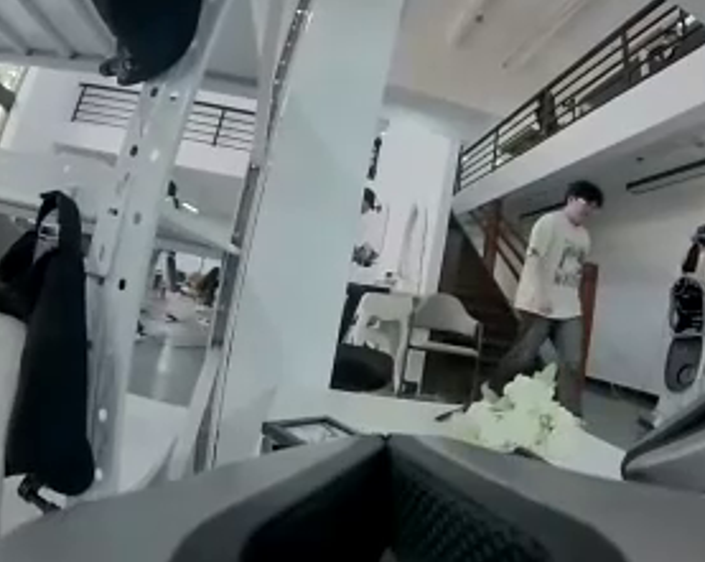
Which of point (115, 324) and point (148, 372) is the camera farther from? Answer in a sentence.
Of point (115, 324) and point (148, 372), the one with the larger depth is point (148, 372).
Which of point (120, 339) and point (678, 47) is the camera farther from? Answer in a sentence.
Of point (120, 339) and point (678, 47), the one with the larger depth is point (678, 47).
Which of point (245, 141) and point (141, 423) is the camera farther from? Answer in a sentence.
Of point (245, 141) and point (141, 423), the one with the larger depth is point (245, 141).
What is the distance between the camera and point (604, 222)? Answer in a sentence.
From where the picture was taken, point (604, 222) is about 406 cm away.
